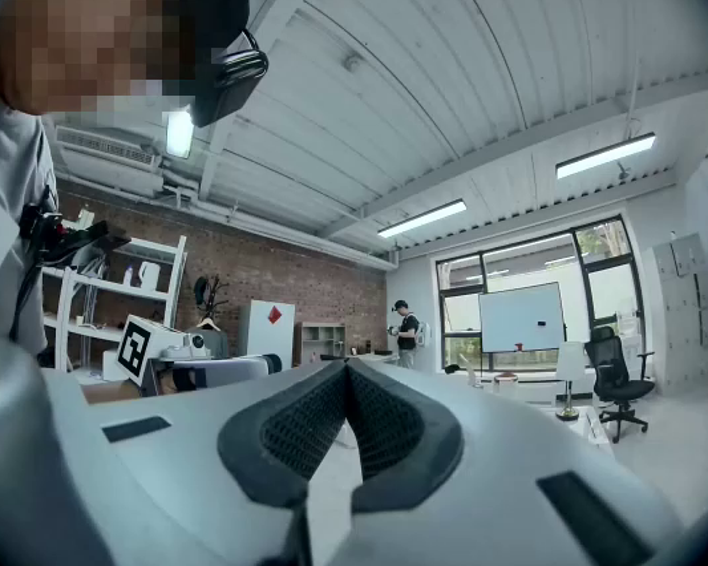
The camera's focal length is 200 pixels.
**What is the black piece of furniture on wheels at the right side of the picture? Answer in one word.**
chair

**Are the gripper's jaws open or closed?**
The jaws look closed at the tips.

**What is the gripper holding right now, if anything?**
nothing

**Is pixel column 371, row 81 nearer the camera than the brick wall located at column 270, row 281, or is it the reverse? Reply in plain English.**
Of the two, pixel column 371, row 81 and the brick wall located at column 270, row 281, the one nearest the camera is pixel column 371, row 81.

**please estimate depth for pixel column 472, row 281
Round it. Reply in plain English.**
Pixel column 472, row 281 sits 3.6 metres from the camera.

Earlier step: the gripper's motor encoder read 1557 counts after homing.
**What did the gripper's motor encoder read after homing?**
It read 1557 counts after homing.

